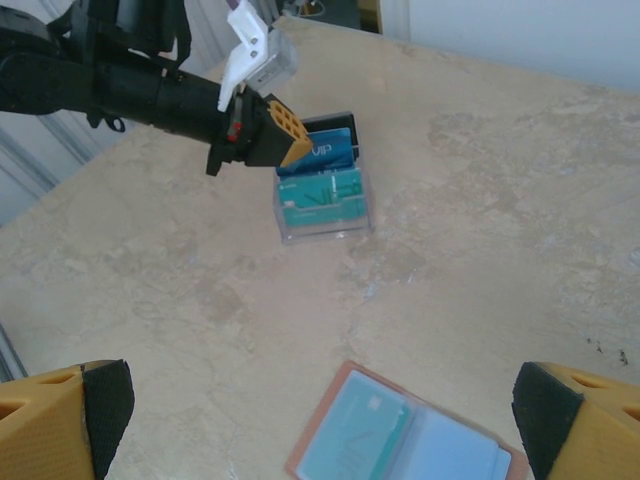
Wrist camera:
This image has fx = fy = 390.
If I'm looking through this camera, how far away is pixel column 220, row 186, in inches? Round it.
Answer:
~22 inches
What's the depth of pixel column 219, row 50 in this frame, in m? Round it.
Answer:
~0.80 metres
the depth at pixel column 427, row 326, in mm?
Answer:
~369 millimetres
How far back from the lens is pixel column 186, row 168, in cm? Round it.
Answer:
~59 centimetres
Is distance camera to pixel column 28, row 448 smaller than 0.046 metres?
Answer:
No
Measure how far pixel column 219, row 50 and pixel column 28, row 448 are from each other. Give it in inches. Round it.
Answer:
~34 inches
